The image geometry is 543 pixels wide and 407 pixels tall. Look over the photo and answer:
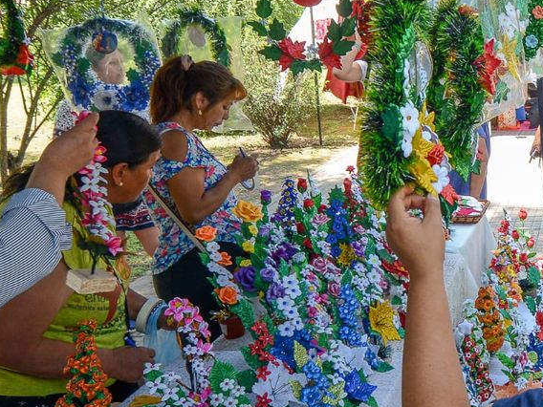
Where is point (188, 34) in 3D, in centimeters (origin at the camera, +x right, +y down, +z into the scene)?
(-41, -85, 385)

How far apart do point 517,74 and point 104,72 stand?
1852mm

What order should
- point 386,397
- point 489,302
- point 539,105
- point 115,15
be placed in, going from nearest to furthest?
1. point 386,397
2. point 489,302
3. point 539,105
4. point 115,15

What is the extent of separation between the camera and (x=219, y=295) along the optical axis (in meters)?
2.08

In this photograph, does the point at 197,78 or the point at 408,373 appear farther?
the point at 197,78

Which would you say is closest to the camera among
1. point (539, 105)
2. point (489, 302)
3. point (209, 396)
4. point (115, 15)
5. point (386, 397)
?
point (209, 396)

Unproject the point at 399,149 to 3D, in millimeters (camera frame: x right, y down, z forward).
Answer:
(230, -97, 1352)

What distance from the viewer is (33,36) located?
6075 mm

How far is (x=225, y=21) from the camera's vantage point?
3.96m

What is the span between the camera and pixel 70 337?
214 centimetres

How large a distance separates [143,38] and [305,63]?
1405 mm

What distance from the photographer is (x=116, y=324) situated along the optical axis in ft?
7.45

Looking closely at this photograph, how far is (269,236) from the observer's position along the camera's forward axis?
216 centimetres

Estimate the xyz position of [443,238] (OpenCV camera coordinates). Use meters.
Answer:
(0.27, 0.06, 1.20)

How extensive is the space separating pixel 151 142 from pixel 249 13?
864 cm

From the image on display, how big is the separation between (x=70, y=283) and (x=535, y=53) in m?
2.30

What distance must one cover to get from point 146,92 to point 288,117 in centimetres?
822

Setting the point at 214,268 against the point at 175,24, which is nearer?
the point at 214,268

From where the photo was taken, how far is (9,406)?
84.4 inches

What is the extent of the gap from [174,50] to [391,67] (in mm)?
2602

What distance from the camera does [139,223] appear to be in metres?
4.96

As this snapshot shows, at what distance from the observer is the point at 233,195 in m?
3.14

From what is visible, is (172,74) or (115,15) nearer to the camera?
(172,74)
